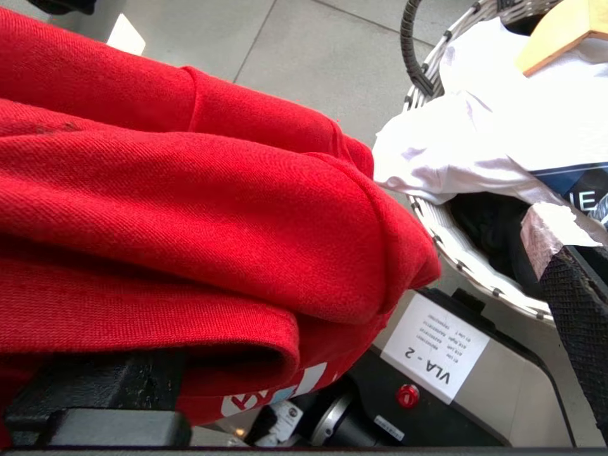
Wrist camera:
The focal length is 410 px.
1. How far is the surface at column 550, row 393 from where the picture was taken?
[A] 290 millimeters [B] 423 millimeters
[B] 423 millimeters
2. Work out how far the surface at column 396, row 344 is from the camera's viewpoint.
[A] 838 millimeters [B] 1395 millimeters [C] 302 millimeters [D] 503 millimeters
[D] 503 millimeters
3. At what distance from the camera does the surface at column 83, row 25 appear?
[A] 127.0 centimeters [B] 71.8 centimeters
[A] 127.0 centimeters
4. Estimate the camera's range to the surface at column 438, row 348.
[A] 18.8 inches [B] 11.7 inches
[A] 18.8 inches
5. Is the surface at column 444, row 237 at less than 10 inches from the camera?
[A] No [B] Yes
[A] No
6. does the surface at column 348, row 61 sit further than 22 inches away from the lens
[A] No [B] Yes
[B] Yes
